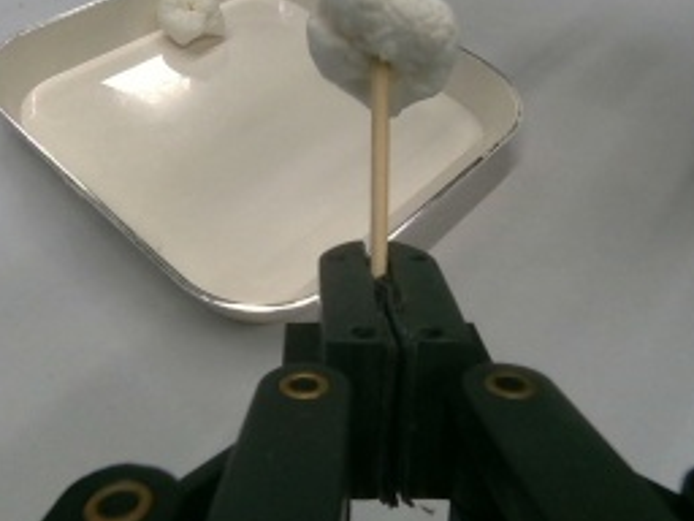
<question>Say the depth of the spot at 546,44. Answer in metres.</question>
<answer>roughly 0.281 m</answer>
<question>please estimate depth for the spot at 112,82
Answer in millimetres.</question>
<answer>roughly 217 mm</answer>
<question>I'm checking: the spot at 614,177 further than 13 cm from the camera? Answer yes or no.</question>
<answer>yes</answer>
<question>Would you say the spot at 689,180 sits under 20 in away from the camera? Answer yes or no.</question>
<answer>yes</answer>
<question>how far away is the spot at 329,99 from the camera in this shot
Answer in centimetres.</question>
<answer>roughly 23.0 cm</answer>
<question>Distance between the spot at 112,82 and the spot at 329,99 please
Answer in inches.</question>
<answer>roughly 3.3 in</answer>
